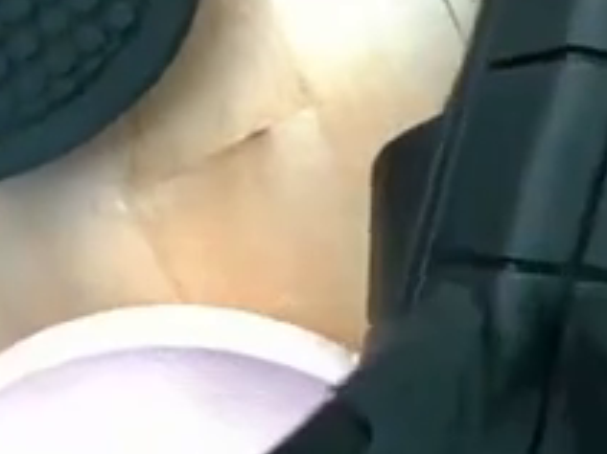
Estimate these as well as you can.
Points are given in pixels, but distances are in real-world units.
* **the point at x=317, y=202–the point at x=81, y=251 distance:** 5 cm
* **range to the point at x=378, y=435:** 7 cm
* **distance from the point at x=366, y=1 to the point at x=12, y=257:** 9 cm
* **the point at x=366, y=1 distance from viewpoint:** 19 cm
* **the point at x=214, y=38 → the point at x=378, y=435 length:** 14 cm
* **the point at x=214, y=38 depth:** 20 cm
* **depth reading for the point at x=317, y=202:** 20 cm
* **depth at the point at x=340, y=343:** 20 cm
